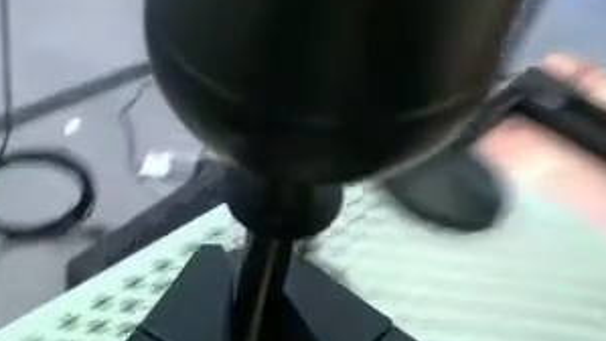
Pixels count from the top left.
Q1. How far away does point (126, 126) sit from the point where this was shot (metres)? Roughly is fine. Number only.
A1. 1.8

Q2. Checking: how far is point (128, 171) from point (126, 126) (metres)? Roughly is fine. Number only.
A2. 0.2

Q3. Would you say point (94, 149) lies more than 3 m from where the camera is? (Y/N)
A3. N

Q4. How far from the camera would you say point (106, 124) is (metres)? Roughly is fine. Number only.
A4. 1.8

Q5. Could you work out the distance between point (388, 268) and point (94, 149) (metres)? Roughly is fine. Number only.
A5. 1.5

